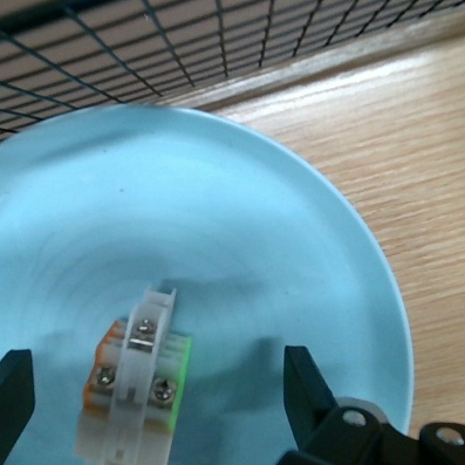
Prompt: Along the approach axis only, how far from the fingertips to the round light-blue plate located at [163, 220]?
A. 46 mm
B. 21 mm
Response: B

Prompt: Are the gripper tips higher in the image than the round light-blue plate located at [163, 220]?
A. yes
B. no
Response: B

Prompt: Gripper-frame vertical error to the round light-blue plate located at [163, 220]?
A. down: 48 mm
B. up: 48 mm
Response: B

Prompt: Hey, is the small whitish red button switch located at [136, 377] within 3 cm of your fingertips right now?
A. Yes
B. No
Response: A

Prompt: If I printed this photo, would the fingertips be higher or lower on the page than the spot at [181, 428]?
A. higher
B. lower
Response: A

